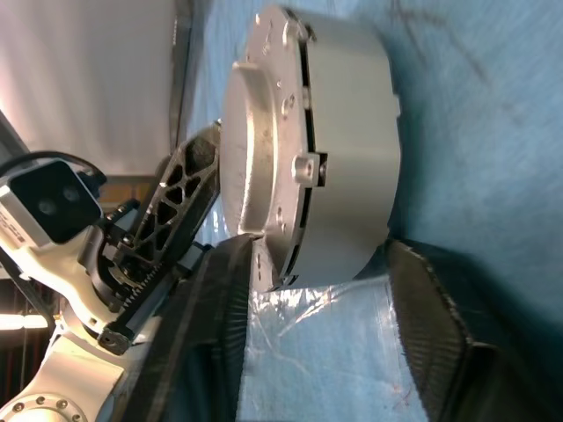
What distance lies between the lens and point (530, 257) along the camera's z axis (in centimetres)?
6.6

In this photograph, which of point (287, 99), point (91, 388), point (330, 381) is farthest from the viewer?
point (91, 388)

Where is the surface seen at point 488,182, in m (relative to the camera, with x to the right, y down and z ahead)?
(0.045, -0.007, 0.074)

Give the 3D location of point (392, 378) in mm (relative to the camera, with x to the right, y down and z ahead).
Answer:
(34, 49, 103)

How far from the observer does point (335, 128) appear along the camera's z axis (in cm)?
8.1

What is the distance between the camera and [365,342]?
0.116 metres

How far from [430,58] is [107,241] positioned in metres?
0.153

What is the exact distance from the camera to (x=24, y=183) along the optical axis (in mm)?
159

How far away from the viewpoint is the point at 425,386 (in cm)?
7.5

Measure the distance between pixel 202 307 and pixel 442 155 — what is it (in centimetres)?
6.6

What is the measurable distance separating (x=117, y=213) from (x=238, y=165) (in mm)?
88

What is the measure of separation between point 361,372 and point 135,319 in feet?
0.310

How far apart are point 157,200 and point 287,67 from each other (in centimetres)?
8.8

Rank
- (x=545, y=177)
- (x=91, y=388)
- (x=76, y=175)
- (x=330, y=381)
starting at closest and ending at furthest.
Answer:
(x=545, y=177)
(x=330, y=381)
(x=76, y=175)
(x=91, y=388)

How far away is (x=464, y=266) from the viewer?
0.261ft

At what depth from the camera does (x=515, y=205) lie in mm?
69

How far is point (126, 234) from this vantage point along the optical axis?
0.530 ft

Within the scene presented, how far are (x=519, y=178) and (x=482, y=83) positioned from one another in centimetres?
2.3

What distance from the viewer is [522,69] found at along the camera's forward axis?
68 mm

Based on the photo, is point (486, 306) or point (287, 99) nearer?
point (486, 306)

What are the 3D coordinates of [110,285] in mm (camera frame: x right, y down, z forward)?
(-82, 35, 171)

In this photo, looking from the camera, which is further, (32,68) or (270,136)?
(32,68)

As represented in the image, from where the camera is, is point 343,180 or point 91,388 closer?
point 343,180
